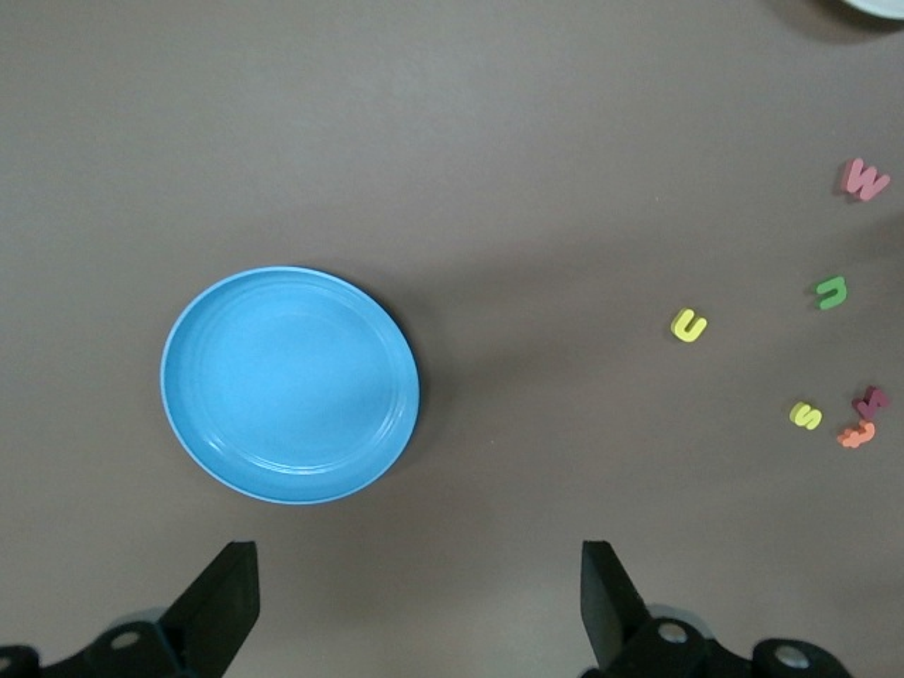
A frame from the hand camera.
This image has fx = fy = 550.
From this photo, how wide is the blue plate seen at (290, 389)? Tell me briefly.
Edge to edge, the blue plate seen at (290, 389) spans 196 millimetres.
